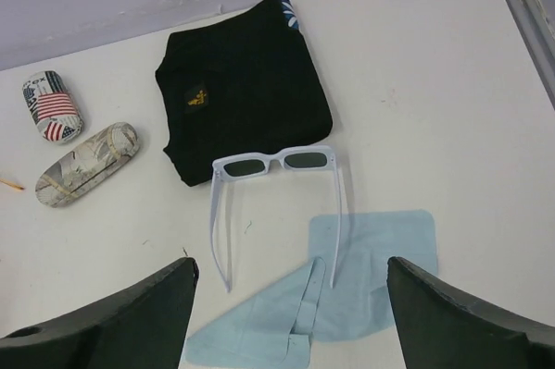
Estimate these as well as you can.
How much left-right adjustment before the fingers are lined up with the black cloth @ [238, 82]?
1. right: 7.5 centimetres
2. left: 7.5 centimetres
2
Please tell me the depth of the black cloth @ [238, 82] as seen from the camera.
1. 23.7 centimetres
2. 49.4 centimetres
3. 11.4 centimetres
2
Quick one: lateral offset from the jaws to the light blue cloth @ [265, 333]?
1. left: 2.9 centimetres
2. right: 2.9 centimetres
1
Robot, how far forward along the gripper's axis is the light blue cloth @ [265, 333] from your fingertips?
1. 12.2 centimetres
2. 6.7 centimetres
2
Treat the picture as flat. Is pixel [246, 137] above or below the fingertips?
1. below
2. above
2
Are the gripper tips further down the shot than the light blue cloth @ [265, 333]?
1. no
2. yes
1
